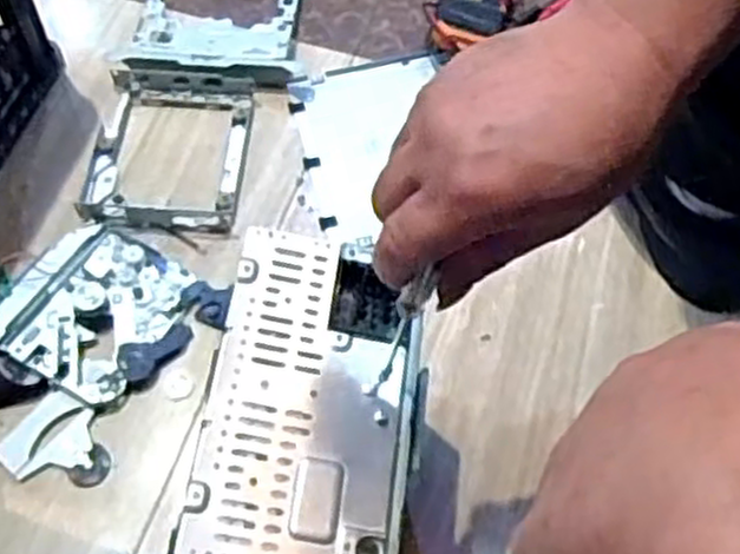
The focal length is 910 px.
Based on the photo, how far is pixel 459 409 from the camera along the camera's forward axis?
2.187ft

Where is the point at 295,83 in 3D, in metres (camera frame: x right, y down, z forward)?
(-0.066, -0.172, 0.801)

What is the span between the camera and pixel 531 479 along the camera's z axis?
65.0cm

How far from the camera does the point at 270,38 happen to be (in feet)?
2.65

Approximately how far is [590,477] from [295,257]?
32.5cm

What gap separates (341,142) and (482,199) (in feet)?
1.54

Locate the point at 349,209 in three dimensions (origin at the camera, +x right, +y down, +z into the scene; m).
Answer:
(-0.017, -0.055, 0.740)

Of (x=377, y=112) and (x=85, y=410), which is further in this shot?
(x=377, y=112)

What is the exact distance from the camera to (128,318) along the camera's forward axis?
688 millimetres

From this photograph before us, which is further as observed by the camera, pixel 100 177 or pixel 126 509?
pixel 100 177

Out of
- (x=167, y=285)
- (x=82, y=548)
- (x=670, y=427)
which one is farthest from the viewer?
(x=167, y=285)

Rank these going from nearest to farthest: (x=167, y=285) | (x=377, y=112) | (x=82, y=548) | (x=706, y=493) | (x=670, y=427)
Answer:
(x=706, y=493)
(x=670, y=427)
(x=82, y=548)
(x=167, y=285)
(x=377, y=112)

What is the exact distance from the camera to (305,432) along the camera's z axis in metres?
0.46

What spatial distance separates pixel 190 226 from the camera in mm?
733

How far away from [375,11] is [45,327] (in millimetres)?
421

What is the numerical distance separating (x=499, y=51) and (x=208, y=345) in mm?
408

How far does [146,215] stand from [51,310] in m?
0.10

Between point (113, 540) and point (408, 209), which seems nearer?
point (408, 209)

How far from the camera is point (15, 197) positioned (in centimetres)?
75.6

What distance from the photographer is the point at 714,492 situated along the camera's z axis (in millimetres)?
152

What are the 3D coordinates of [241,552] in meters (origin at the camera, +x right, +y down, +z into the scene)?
(-0.060, 0.127, 0.427)

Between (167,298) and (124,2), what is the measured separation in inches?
12.99

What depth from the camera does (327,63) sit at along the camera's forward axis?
0.82m
